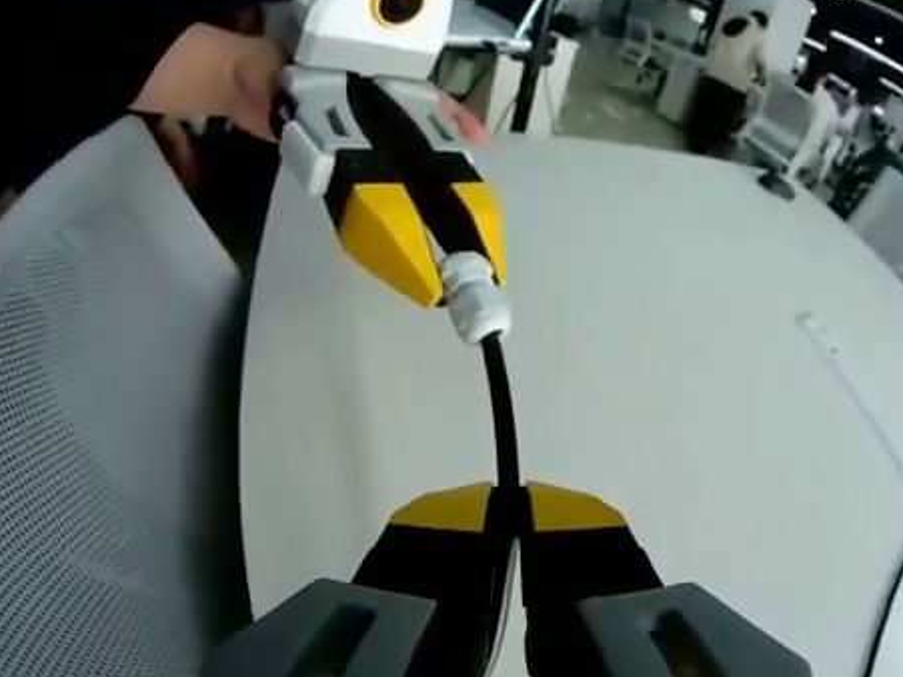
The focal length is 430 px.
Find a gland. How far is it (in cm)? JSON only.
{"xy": [475, 301], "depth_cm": 13.9}
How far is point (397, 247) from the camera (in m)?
0.142
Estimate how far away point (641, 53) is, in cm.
392.1
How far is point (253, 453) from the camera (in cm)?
21.4
